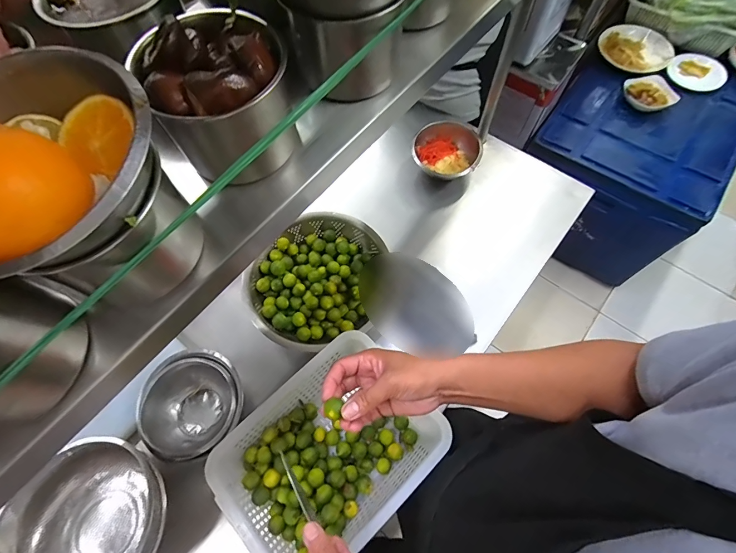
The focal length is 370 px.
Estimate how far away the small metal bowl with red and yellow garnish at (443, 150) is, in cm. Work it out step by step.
Endpoints: (412, 150), (483, 150)
Physical span ≈ 16.0 cm
Apparent span = 483 - 412 = 71 px
Distance from the camera = focal length · physical span / apparent span = 370 · 16.0 / 71 = 83.4 cm
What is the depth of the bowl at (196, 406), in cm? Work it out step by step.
Endpoints: (189, 351), (189, 460)
Physical span ≈ 18.4 cm
Apparent span = 460 - 351 = 109 px
Distance from the camera = focal length · physical span / apparent span = 370 · 18.4 / 109 = 62.5 cm
